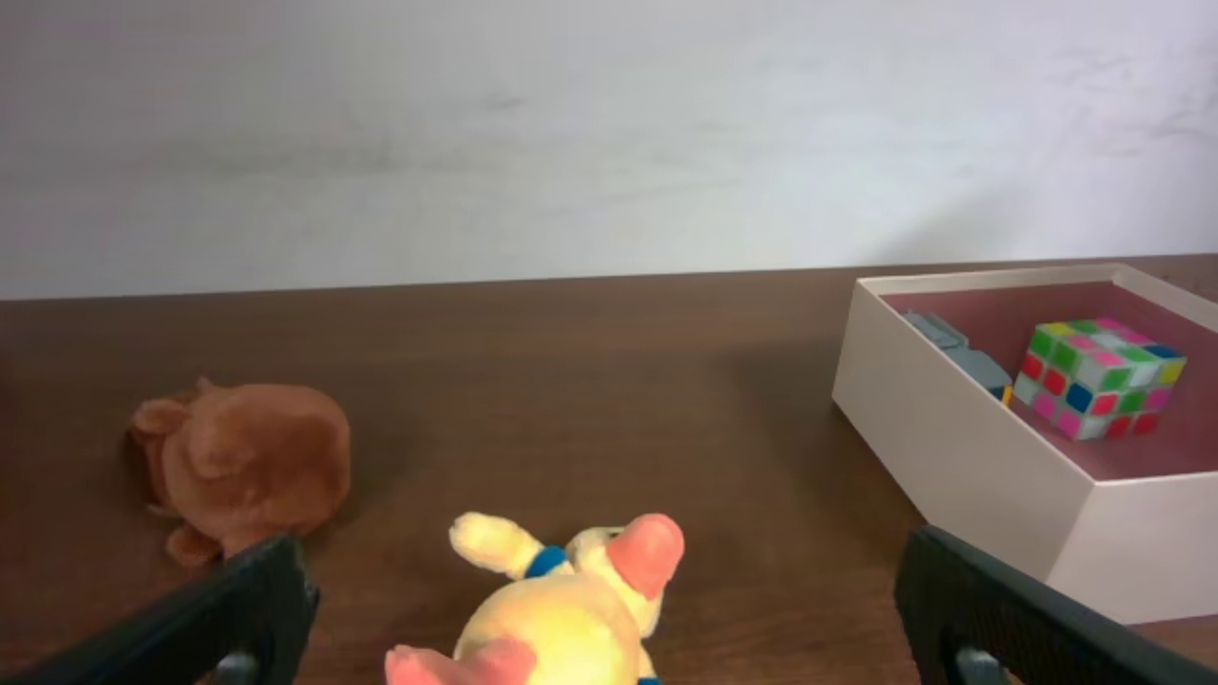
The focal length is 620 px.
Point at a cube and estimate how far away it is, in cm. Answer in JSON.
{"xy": [1097, 379], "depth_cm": 36.5}
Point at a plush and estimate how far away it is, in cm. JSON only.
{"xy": [248, 444], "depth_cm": 29.0}
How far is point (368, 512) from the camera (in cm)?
33.7
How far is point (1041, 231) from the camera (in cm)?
63.9
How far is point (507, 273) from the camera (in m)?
0.599
